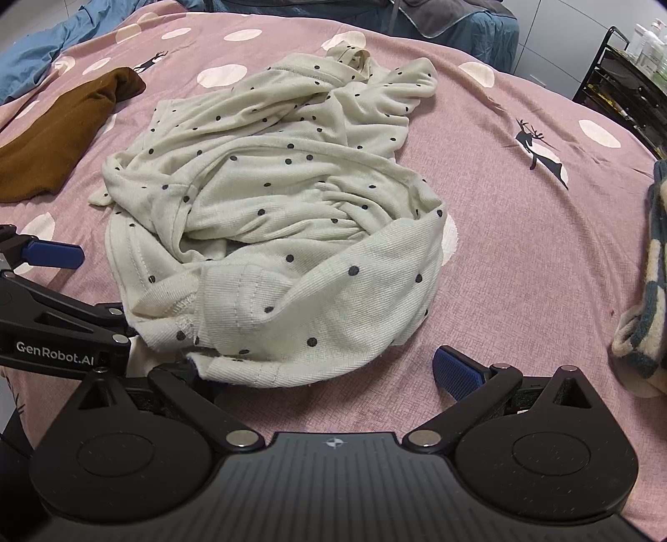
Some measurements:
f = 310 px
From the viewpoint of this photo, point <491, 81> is 0.28 m away.
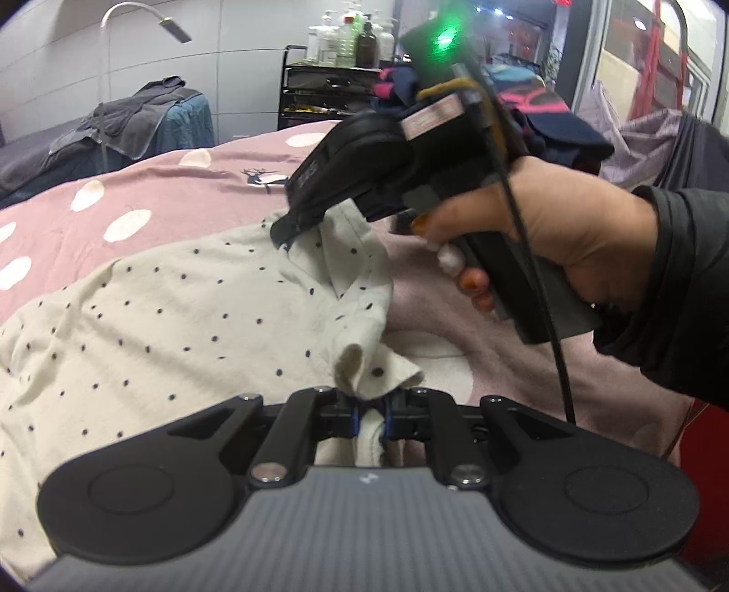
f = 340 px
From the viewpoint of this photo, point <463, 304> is 0.23 m away.
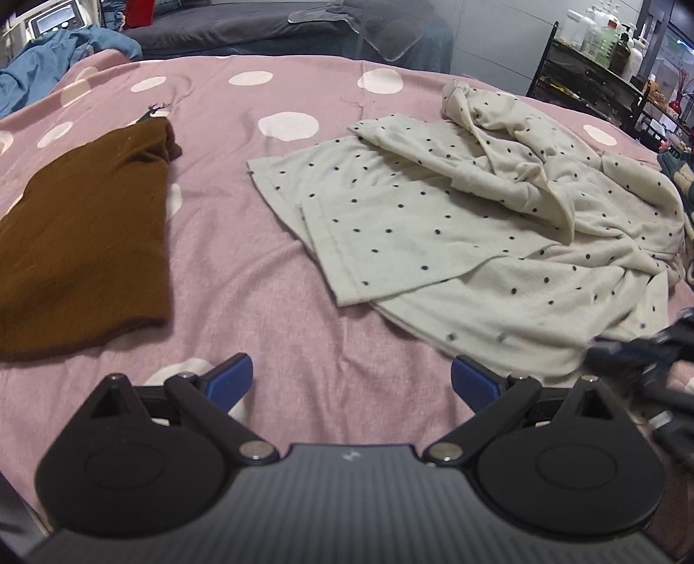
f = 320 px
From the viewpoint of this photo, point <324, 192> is 0.23 m away.
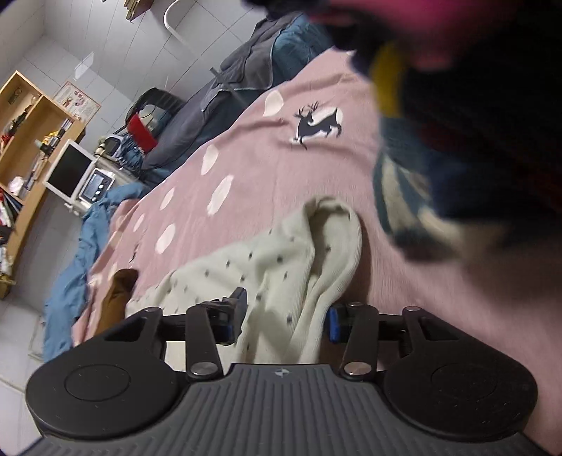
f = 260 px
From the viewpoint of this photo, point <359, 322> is 0.08 m away.
